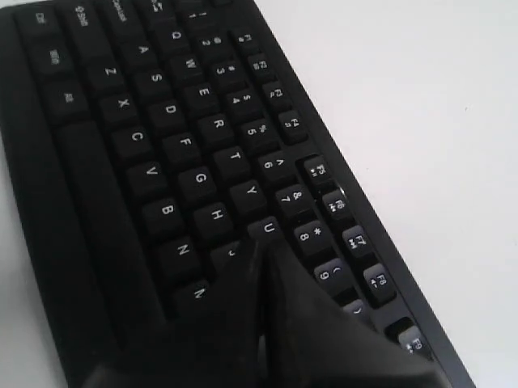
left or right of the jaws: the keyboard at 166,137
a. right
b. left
b
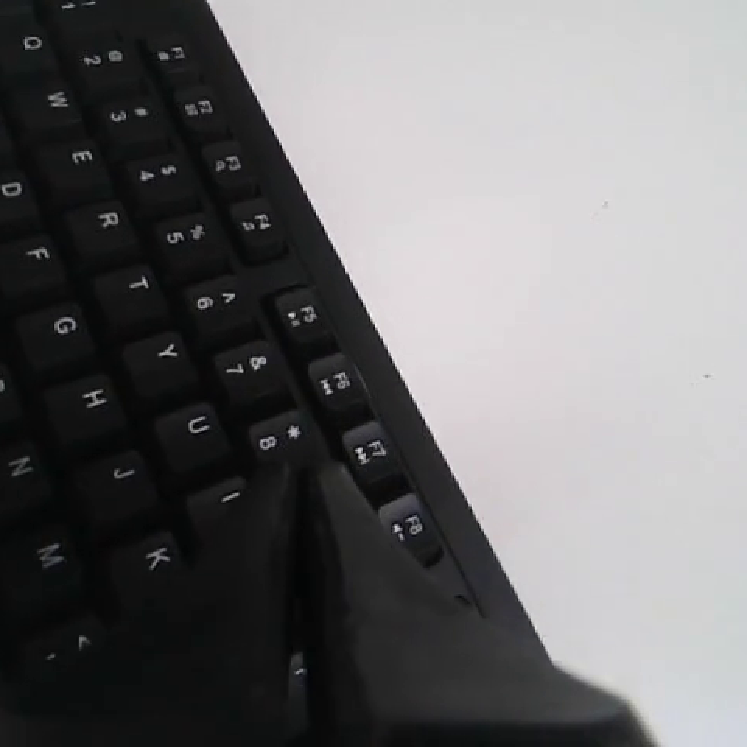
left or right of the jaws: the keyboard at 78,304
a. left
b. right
a
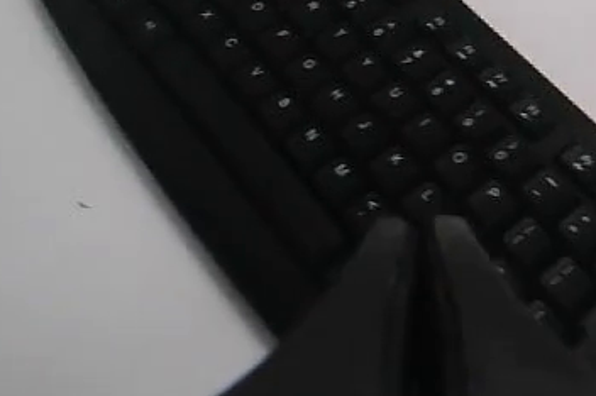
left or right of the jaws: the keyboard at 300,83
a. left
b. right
a
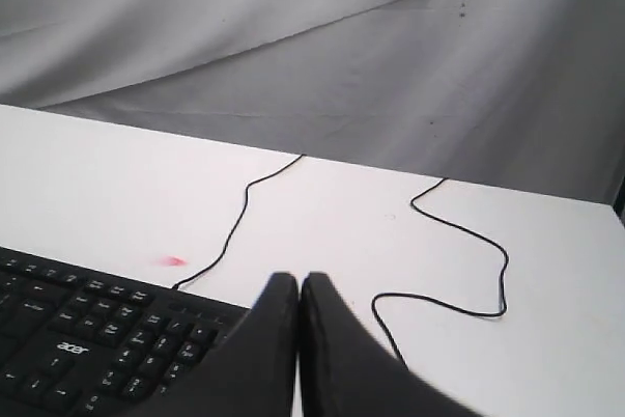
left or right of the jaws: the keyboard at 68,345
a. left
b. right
a
